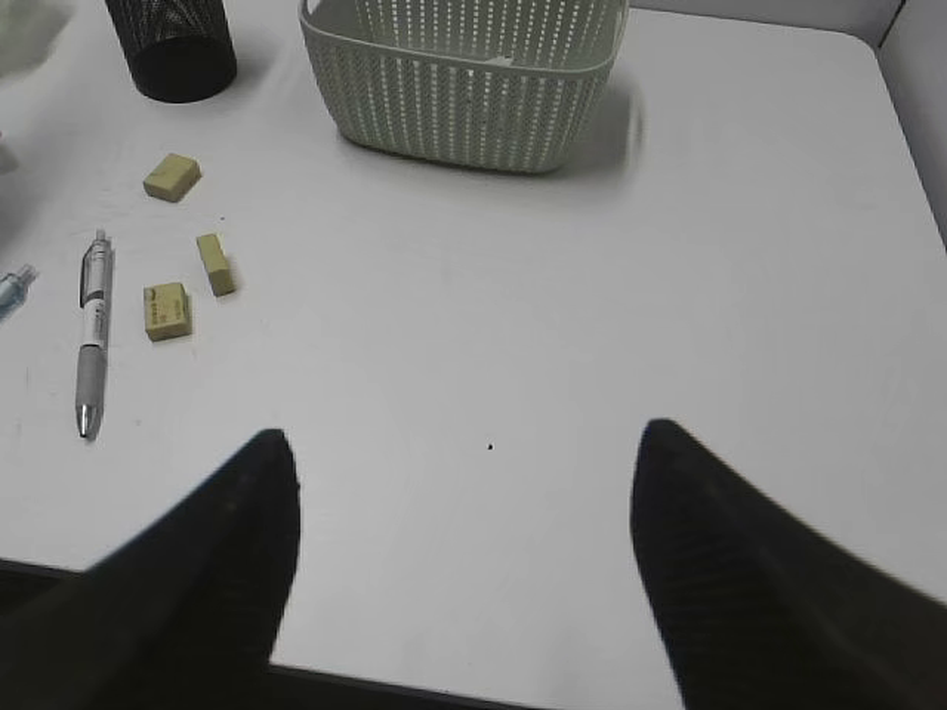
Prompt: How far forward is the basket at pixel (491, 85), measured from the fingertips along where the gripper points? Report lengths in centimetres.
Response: 36.1

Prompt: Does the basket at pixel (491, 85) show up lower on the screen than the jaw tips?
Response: no

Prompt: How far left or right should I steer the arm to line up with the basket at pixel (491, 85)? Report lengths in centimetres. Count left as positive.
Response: -2.0

